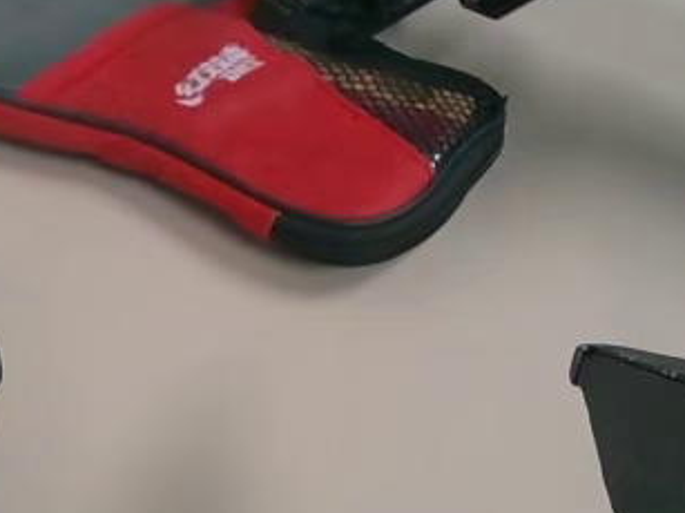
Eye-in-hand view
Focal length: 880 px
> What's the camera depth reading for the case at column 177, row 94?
284 mm.
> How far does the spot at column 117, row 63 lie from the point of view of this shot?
Maybe 291 mm.
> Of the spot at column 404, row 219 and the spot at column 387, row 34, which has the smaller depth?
The spot at column 404, row 219 is in front.
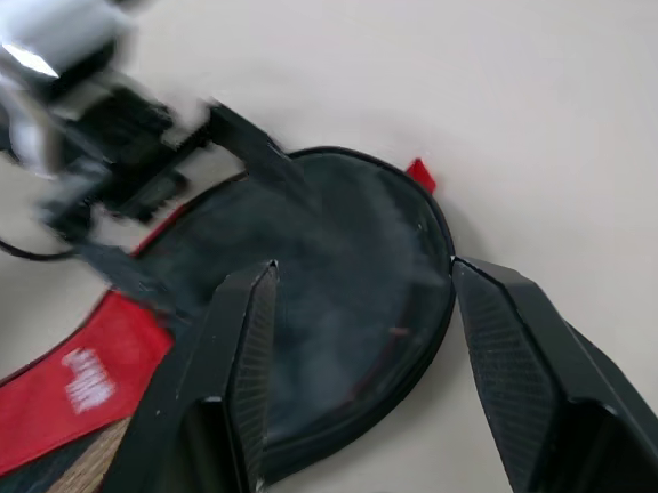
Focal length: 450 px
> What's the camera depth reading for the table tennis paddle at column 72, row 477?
195 mm.
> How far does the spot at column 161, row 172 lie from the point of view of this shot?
Maybe 224 mm.
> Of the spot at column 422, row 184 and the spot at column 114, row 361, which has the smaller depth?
The spot at column 114, row 361 is in front.
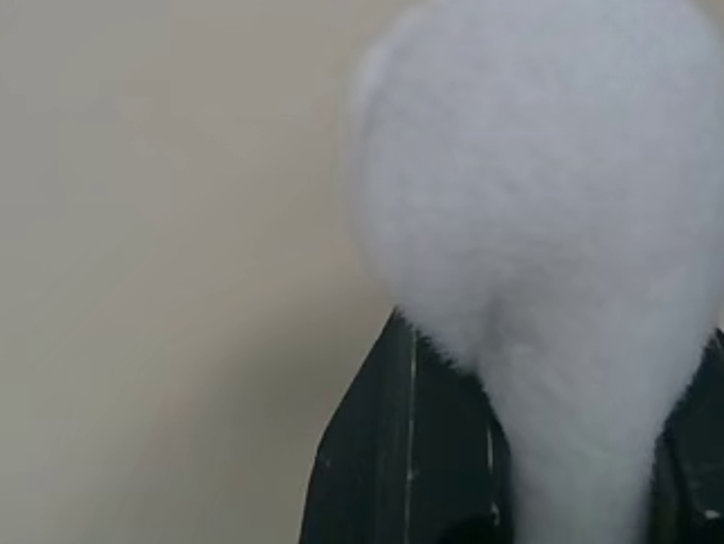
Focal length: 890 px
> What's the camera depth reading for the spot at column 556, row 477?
65 mm.
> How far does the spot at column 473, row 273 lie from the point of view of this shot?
Maybe 65 mm.
